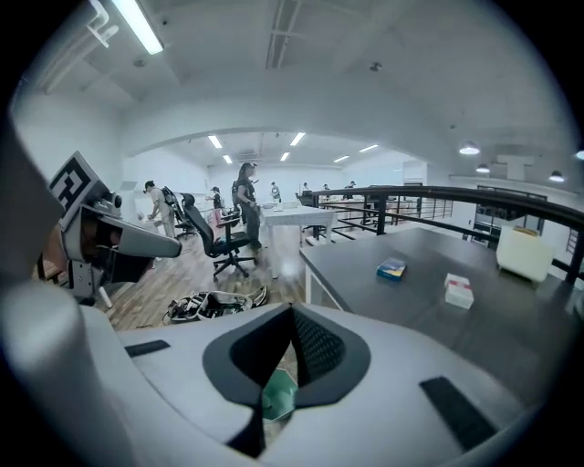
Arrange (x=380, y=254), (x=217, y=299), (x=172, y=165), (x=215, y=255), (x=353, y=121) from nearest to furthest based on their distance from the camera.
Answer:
1. (x=380, y=254)
2. (x=217, y=299)
3. (x=215, y=255)
4. (x=353, y=121)
5. (x=172, y=165)

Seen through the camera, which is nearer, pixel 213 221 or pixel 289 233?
pixel 289 233

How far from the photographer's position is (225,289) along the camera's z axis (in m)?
1.367

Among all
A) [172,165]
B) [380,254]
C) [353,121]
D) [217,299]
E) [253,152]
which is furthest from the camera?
[253,152]

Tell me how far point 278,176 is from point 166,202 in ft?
12.477

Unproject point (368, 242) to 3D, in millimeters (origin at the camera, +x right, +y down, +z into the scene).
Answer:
(310, 35, 509)

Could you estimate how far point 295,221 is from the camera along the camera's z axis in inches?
54.65

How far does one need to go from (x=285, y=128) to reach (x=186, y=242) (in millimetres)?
3498

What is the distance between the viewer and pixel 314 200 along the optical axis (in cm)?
230.1

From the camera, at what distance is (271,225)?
1.345 metres

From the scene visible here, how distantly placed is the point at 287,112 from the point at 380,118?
5.963 ft

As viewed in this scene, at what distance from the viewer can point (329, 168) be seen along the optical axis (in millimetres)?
4974

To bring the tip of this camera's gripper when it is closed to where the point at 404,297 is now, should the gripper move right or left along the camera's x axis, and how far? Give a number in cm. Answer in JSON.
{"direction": "right", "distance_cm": 22.6}

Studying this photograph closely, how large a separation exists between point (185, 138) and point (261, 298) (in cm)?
260.8

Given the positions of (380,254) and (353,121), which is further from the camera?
(353,121)

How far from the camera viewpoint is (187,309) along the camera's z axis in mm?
873

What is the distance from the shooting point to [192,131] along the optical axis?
5.169ft

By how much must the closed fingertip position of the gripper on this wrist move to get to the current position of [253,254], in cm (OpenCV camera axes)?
(-61.4, 29.0, 214.6)

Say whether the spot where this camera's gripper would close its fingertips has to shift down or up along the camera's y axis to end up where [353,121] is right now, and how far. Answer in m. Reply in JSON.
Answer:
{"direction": "up", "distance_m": 2.061}

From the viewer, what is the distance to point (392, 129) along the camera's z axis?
6.840 feet

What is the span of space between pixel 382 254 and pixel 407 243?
0.188 metres

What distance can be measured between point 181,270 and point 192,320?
1.320 metres

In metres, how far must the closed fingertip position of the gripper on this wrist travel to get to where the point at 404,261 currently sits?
0.407

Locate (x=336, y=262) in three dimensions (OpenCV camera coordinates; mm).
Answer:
(131, 82, 381)

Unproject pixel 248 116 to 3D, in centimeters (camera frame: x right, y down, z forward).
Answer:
(-63.0, -177.2, 167.3)

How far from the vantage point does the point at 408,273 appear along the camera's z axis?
27.6cm

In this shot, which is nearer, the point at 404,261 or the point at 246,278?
the point at 404,261
